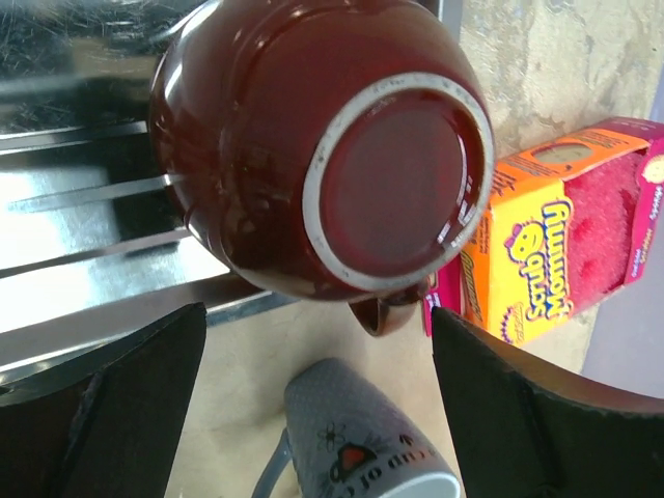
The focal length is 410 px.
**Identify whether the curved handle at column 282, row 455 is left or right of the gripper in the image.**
left

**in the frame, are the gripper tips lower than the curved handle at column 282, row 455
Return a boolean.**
False

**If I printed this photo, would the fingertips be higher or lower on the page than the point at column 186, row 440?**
Higher

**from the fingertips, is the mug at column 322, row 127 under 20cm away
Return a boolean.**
True

